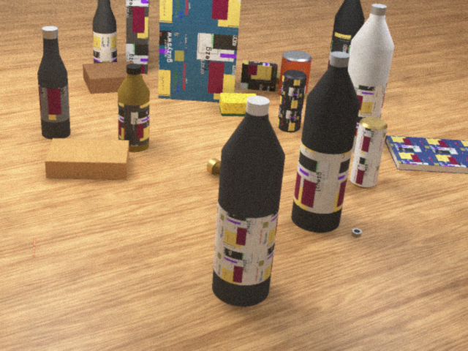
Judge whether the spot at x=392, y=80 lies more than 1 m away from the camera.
yes
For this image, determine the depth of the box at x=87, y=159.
1.3 m
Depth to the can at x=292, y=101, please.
1.5 m
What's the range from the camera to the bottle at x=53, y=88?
1.4 m
